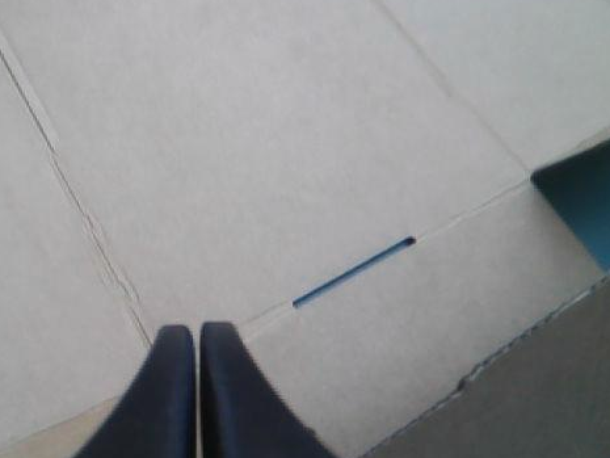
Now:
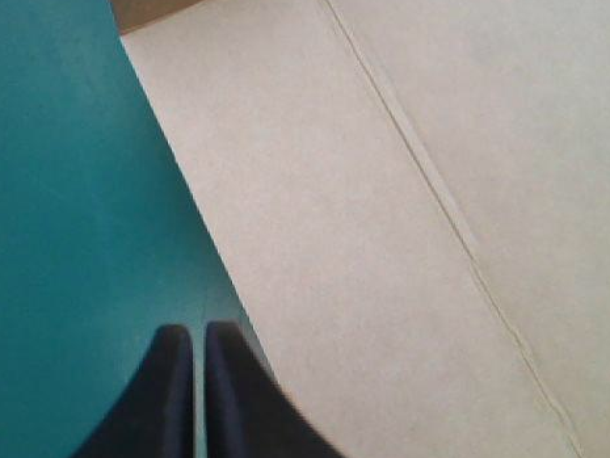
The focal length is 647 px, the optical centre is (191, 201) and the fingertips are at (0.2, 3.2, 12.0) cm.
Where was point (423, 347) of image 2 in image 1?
out of view
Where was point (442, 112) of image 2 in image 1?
[34, 31]
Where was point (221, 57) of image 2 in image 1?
out of view
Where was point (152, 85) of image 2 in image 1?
out of view
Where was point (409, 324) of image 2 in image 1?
out of view
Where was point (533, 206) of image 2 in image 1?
[107, 107]
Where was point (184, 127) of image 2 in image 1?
out of view
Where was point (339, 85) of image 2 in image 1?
out of view
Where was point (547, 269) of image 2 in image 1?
[117, 158]
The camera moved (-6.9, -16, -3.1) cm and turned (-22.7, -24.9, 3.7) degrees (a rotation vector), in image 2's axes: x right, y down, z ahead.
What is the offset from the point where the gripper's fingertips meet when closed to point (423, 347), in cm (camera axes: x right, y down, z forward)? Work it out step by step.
Same point in image 1: out of view, so can't triangulate
Depth by eye ≈ 29.7 cm
Right of the camera = (x − centre x) × depth ÷ focal length = (423 − 191) × 29.7 ÷ 647 = 10.6 cm
Down from the camera = (y − centre y) × depth ÷ focal length = (347 − 201) × 29.7 ÷ 647 = 6.7 cm
Offset = (right, down, depth) − fingertips = (10.6, 6.7, 29.7) − (0.2, 3.2, 12.0) = (10.4, 3.5, 17.7) cm
Is that point where the fingertips would close? no
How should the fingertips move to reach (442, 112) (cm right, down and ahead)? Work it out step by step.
Same point in image 1: (34, 31)
Lens distortion: small
Corrected for the turn = (34, 31) rotated by (22.7, 24.9, -3.7) degrees = (298, -288)
Parallax in y = -288 − 112 = -400 px
Pixels from centre = -288 − 201 = -489 px
Depth = (focal length × move down − pixels from centre × move ahead) ÷ parallax = (647 × (-16) − (-489) × (-3.1)) ÷ (-400) = (-10352 − 1515.9) ÷ (-400) = -11867.9 ÷ (-400) = 29.7 cm
Right of the camera = (x − centre x) × depth ÷ focal length = (442 − 191) × 29.7 ÷ 647 = 11.5 cm
Down from the camera = (y − centre y) × depth ÷ focal length = (112 − 201) × 29.7 ÷ 647 = -4.1 cm
Offset = (right, down, depth) − fingertips = (11.5, -4.1, 29.7) − (0.2, 3.2, 12.0) = (11.3, -7.3, 17.7) cm
Is that point where the fingertips would close? no
